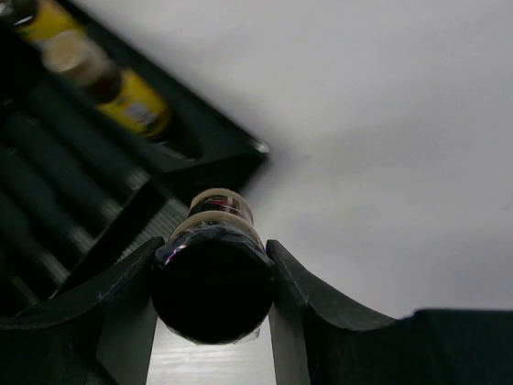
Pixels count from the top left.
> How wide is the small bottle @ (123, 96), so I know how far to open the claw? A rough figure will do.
Roughly 3 cm
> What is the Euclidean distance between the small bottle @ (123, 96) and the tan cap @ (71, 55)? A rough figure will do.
Roughly 6 cm
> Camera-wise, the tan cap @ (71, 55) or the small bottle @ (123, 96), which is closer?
The tan cap
